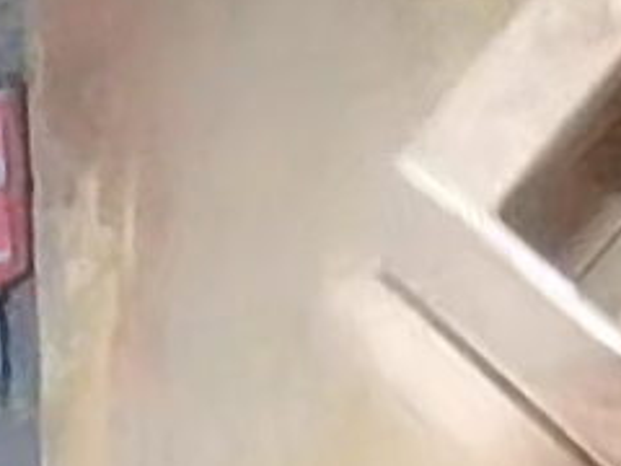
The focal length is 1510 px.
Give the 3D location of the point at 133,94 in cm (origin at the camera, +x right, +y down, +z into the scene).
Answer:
(-13.5, -10.5, 113.8)

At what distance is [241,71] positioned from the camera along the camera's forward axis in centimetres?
114.0

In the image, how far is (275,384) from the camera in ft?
3.66

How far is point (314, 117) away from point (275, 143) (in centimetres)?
3.5

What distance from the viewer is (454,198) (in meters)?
0.50

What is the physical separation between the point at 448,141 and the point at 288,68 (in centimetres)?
64.5

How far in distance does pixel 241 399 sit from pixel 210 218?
13.5 centimetres

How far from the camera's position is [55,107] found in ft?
3.75

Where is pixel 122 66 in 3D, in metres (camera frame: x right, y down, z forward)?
(-0.143, -0.127, 1.140)

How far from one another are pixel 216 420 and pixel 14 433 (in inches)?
5.96

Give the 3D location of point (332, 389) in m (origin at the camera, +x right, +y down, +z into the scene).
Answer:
(0.016, 0.114, 1.116)

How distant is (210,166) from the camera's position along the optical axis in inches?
44.51

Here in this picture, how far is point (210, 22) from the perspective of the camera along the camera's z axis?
114.5cm

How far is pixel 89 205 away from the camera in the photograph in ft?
3.72

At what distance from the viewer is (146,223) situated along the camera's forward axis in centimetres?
112.9

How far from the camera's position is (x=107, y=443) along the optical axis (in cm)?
111.4

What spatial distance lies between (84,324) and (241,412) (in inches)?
5.28

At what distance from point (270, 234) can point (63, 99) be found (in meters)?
0.19
